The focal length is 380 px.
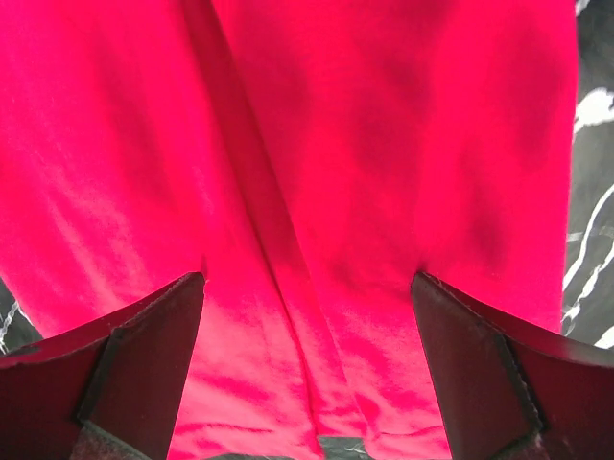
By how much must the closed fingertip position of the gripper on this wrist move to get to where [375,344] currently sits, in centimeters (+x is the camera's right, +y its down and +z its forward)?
(2.8, 2.6, 0.6)

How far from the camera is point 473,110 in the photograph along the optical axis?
112 mm

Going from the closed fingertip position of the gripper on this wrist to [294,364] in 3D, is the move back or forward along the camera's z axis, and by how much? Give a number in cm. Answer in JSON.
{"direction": "forward", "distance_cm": 1.9}

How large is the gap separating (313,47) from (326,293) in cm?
8.6

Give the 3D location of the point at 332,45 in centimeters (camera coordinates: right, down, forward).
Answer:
(0.6, -5.3, 10.5)

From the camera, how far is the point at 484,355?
9.0cm

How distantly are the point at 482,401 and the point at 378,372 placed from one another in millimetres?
74

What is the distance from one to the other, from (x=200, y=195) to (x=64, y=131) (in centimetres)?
5.0

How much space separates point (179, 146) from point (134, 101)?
0.76 inches

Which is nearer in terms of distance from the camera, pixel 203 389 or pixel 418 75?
pixel 418 75

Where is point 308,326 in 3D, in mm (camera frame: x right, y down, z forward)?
(-1, 39, 158)

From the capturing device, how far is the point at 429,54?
10.5 cm

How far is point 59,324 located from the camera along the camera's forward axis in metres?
0.164

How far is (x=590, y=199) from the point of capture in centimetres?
12.9

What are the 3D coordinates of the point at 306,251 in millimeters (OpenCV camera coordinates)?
(-2, 6, 137)

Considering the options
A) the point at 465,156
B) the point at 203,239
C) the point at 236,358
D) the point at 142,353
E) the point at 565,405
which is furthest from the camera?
the point at 236,358

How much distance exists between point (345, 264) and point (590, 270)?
0.094 meters

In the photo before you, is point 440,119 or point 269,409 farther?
point 269,409

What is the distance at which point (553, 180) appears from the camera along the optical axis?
0.391 feet

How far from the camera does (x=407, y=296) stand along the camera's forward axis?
0.145 metres

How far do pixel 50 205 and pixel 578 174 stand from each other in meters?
0.190

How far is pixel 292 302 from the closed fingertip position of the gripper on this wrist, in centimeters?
1.0

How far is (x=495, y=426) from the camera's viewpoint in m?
0.085

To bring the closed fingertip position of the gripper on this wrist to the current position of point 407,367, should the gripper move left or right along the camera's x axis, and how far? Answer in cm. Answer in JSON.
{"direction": "right", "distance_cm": 4.3}

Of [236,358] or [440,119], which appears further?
[236,358]

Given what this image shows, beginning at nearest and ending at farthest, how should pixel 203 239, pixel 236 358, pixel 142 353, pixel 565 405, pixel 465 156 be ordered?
pixel 565 405 < pixel 142 353 < pixel 465 156 < pixel 203 239 < pixel 236 358

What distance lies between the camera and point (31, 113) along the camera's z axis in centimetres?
12.4
